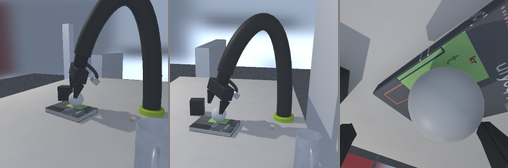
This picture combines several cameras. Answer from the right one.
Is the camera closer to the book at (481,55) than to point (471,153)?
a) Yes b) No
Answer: a
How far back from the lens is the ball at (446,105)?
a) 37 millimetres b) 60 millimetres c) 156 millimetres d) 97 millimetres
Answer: b
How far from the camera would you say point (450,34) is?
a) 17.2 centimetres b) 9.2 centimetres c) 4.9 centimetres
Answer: b
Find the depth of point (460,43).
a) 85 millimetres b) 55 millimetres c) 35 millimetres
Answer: a
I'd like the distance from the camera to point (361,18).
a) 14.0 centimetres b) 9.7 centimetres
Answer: b
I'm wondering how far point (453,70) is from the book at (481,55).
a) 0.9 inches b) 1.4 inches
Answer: b
